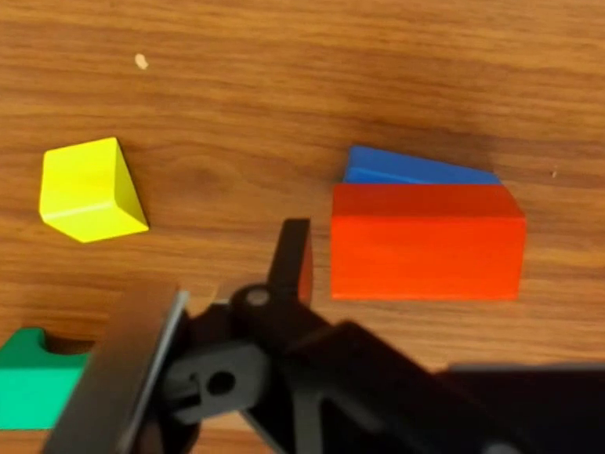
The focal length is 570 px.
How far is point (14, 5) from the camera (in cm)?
21.5
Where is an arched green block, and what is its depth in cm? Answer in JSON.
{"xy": [30, 376], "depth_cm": 22.5}
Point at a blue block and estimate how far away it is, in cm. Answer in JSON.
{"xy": [378, 166], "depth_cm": 21.7}
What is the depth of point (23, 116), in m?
0.226
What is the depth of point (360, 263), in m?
0.184
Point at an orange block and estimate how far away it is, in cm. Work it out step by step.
Location: (426, 239)
Opposite edges: (331, 241), (524, 241)
Span in pixels = 524 - 331 = 193 px
Real span ~ 6.1 cm
Depth = focal length * real span / span in pixels = 570 * 6.1 / 193 = 18.0 cm
